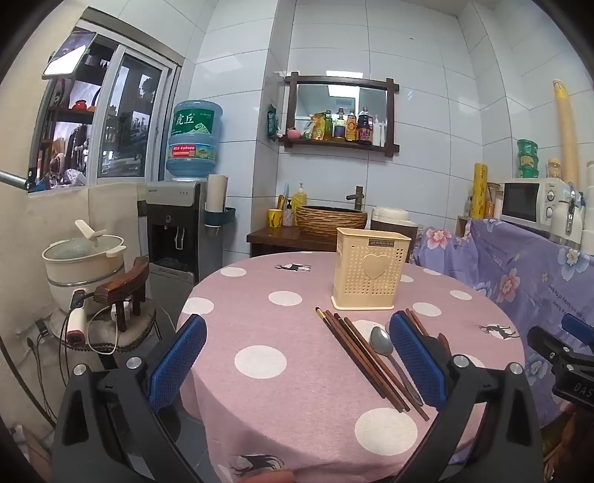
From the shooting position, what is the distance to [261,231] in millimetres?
1215

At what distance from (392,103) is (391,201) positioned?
0.673 metres

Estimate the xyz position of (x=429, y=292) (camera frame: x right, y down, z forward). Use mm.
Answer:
(354, 117, 533)

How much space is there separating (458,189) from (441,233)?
62.7 cm

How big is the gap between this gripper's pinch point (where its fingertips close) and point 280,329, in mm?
252

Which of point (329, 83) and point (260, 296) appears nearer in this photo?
point (260, 296)

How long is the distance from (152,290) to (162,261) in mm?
190

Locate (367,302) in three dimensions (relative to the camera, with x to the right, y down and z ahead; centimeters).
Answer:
(14.2, 10.7, 43.8)

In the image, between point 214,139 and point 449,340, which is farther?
point 214,139

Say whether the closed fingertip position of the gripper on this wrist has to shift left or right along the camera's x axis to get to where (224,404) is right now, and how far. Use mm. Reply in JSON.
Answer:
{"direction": "left", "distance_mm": 80}

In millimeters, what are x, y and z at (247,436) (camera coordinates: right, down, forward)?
(-50, 186, 166)

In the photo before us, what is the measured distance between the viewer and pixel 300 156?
1.415 meters

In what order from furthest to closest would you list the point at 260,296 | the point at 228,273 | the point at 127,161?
the point at 127,161, the point at 228,273, the point at 260,296

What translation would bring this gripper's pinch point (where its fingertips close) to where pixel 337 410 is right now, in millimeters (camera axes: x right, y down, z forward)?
(44, 144, 73)

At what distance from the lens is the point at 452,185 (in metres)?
1.253

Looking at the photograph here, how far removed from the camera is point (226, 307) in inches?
16.26

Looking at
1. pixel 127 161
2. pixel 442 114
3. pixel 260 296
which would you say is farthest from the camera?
pixel 442 114

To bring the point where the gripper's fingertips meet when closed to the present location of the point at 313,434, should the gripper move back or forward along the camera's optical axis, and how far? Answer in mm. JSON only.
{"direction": "forward", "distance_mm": 40}

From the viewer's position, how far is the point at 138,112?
818 mm

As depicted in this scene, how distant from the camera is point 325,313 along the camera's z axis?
41.5 centimetres

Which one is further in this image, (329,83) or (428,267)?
(329,83)

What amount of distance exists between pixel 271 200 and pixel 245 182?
332 millimetres

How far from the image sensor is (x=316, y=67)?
4.041ft

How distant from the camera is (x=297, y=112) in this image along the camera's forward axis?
4.445 feet

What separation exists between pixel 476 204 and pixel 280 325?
1378 millimetres

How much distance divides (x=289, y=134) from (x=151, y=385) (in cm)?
146.6

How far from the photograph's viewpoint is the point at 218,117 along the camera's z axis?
3.118ft
